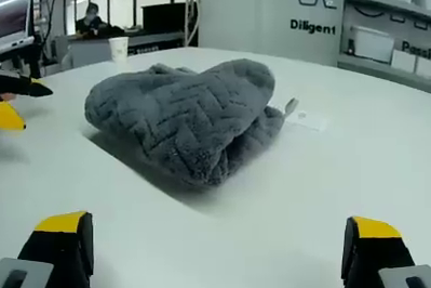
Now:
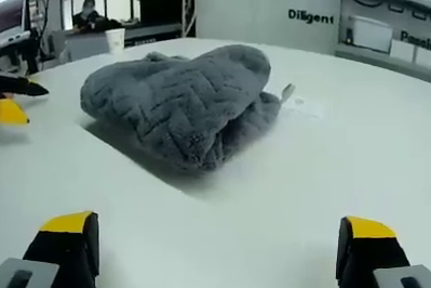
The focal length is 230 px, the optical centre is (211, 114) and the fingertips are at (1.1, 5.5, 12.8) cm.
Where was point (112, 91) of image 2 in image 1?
[117, 103]
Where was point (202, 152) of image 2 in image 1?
[208, 168]
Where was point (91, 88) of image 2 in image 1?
[96, 99]
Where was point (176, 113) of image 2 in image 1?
[183, 129]
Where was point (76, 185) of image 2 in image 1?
[77, 193]
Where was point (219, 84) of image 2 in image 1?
[226, 101]
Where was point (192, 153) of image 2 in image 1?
[198, 169]
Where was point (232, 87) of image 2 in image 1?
[238, 103]
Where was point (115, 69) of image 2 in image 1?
[119, 81]
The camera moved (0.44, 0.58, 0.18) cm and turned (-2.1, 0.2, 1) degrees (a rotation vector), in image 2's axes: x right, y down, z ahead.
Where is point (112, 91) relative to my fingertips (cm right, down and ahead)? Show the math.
In image 1: (117, 103)
Lens distortion: small
With the camera's turn undone = (117, 103) rotated by (2.1, -0.2, -1) degrees = (116, 96)
Shift in y = 96 − 91 = 5 px, too small to triangulate
Depth ≈ 21.7 cm
Right of the camera ≈ -10.0 cm
Down from the camera ≈ -2.3 cm
From the fingertips = (right, down, depth) − fingertips = (-10.0, -2.3, 21.7) − (1.1, 5.5, 12.8) = (-11.1, -7.8, 8.9) cm
Would the fingertips close on that exact spot? no
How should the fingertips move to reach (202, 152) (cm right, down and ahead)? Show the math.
In image 1: (208, 168)
Lens distortion: small
With the camera's turn undone = (208, 168) rotated by (2.1, -0.2, -1) degrees = (208, 159)
Shift in y = 159 − 152 = 7 px, too small to triangulate
Depth ≈ 15.6 cm
Right of the camera = (x − centre x) × depth ÷ focal length = (202 − 211) × 15.6 ÷ 230 = -0.6 cm
Down from the camera = (y − centre y) × depth ÷ focal length = (152 − 114) × 15.6 ÷ 230 = 2.6 cm
From the fingertips = (right, down, depth) − fingertips = (-0.6, 2.6, 15.6) − (1.1, 5.5, 12.8) = (-1.7, -2.9, 2.8) cm
Would the fingertips close on that exact spot? no
